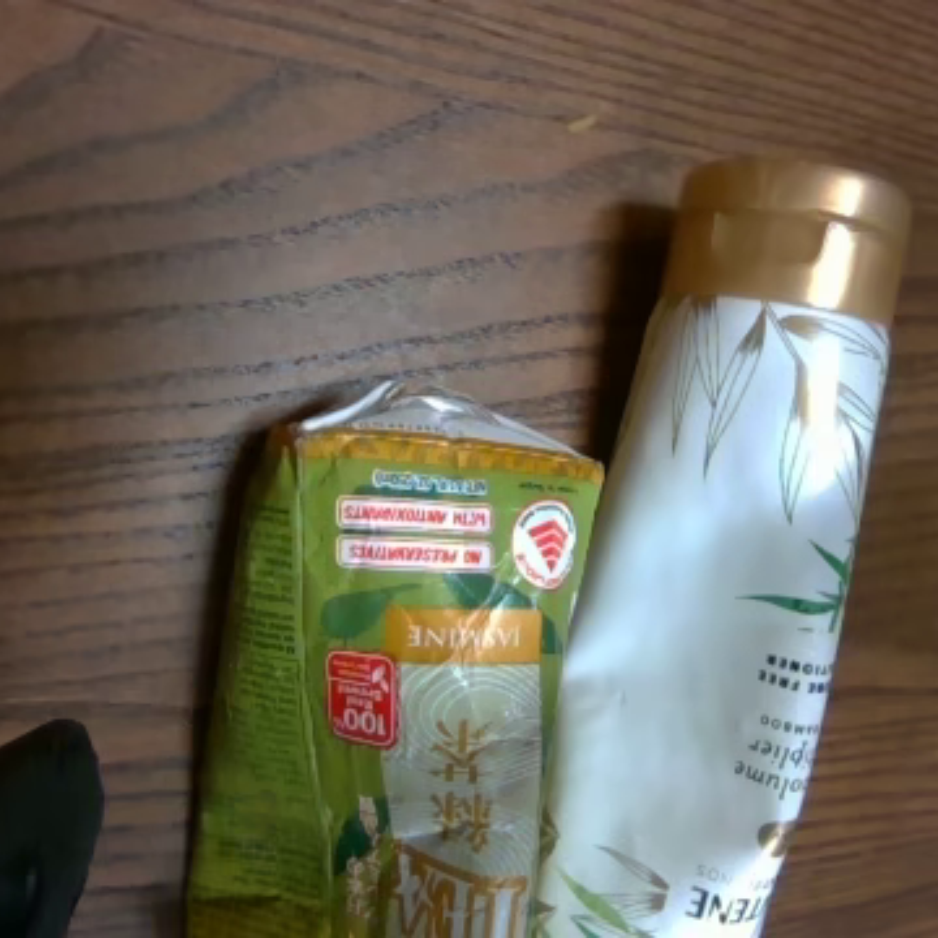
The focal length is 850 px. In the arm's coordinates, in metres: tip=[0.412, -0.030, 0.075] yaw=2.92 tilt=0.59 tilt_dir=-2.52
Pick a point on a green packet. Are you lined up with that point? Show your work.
Green packet: at (418, 504)
Where the gripper would land: (421, 683)
Gap right in the image ≈ 0.000 m
Gap up in the image ≈ 0.027 m
Image right, in the arm's axes = (cos(yaw), sin(yaw)) = (cos(2.92), sin(2.92)) = (-0.976, 0.220)
Image up, in the arm's axes = (-sin(yaw), cos(yaw)) = (-0.220, -0.976)
Move = gap right · image right + gap up · image up = 0.000 · (-0.976, 0.220) + 0.027 · (-0.220, -0.976) = (-0.006, -0.026) m
New position = tip + move = (0.412, -0.030) + (-0.006, -0.026) = (0.406, -0.056) m
Length of the move = √((-0.006)² + (-0.026)²) = 0.027 m
Lined up (within 0.02 m)? 0.027 ≥ 0.02, so no
